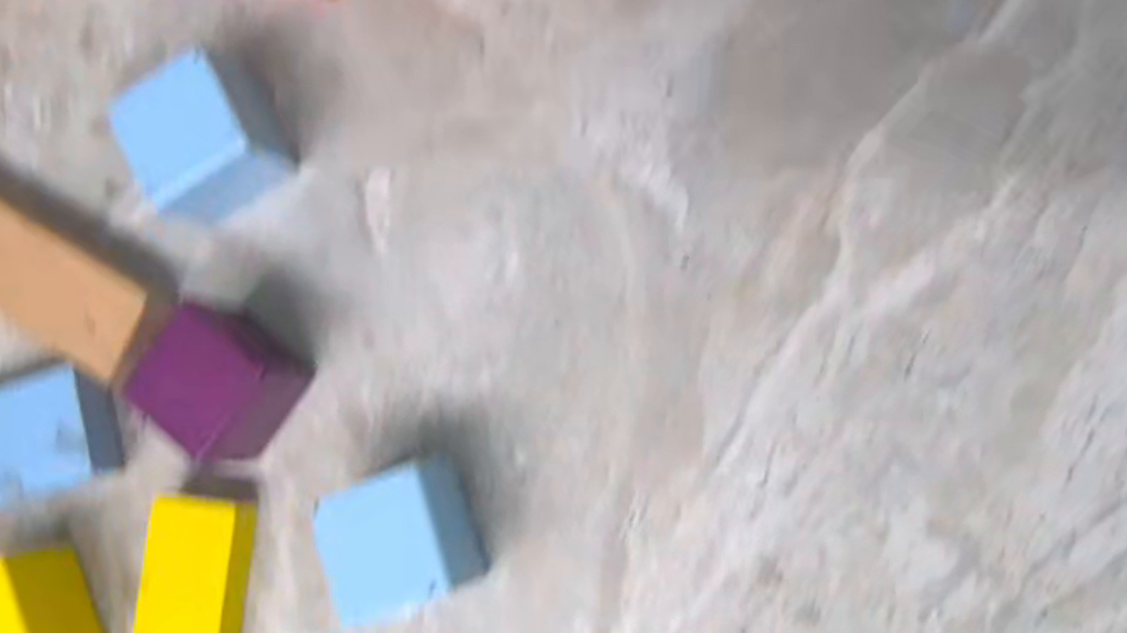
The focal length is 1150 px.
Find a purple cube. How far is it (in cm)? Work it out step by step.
Position in the image: (219, 386)
Edge pixels: (172, 439), (256, 328)
Size in the image = sqrt((256 - 172)^2 + (439 - 328)^2) = 139 px
Actual size ≈ 3.4 cm
Depth = focal length * actual size / size in the image = 1150 * 3.4 / 139 = 28.1 cm
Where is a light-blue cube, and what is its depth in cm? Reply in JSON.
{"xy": [197, 131], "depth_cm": 29.9}
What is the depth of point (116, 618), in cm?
32.3
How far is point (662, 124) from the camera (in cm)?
30.6
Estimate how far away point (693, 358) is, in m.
0.301
